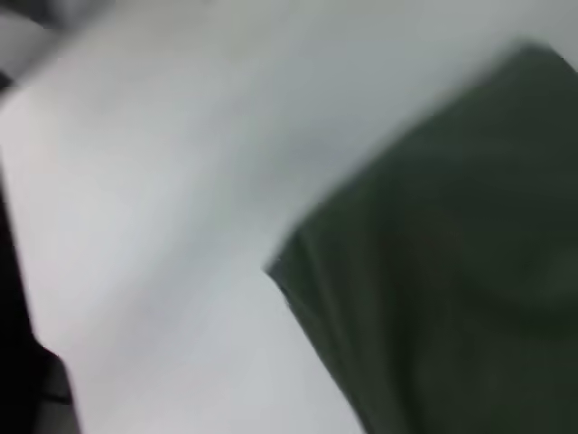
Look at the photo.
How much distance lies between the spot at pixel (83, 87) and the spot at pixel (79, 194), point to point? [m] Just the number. 0.149
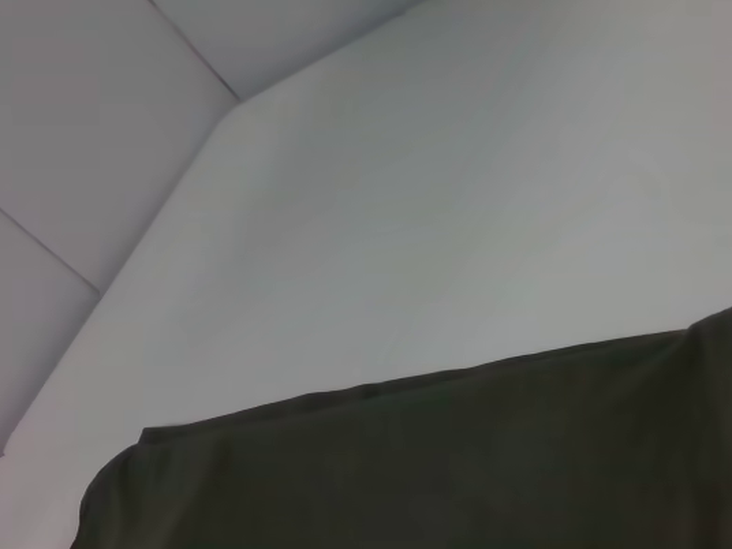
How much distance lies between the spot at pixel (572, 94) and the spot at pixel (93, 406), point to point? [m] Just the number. 0.537
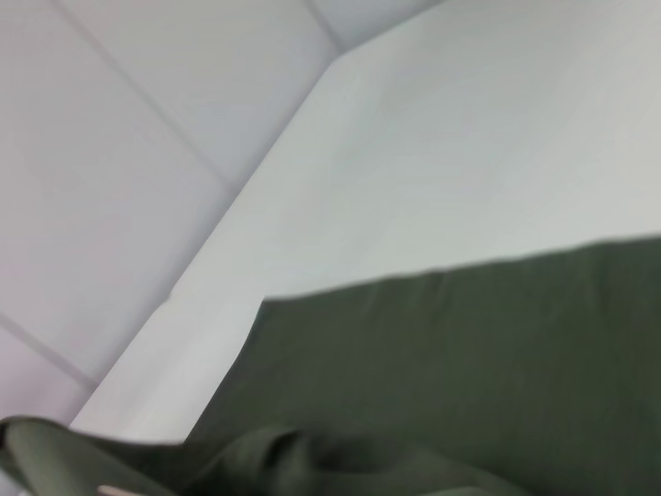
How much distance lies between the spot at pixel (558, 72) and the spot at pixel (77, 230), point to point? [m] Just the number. 0.685
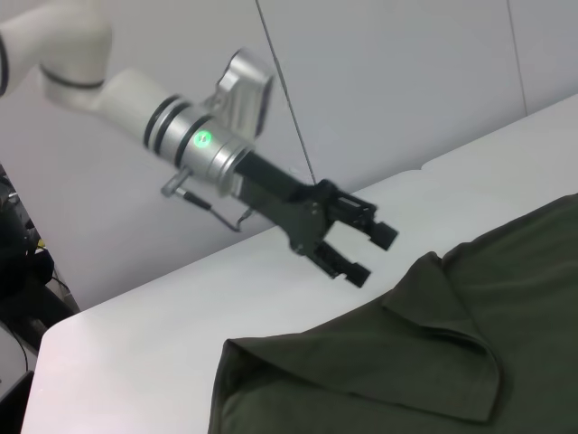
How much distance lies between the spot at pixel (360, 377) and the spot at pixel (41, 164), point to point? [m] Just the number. 0.557
